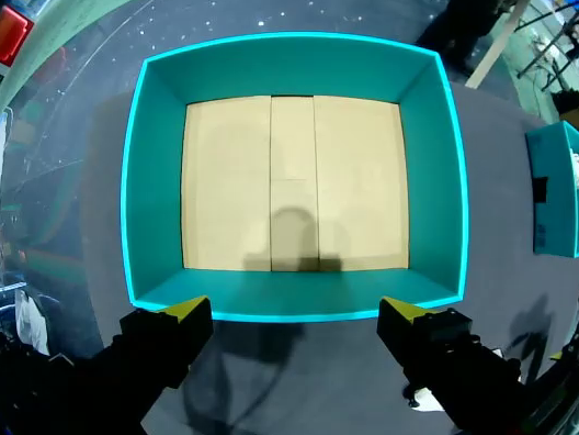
From the camera, how far is the point at <321, 349>? Report lengths in cm. Number only. 34.0
Estimate how far from the lens the point at <339, 402> is. Report lengths in cm. Number only. 34.0
From this vantage point, how far off is the point at <222, 146>? Report lengths in cm. Number only. 33.4
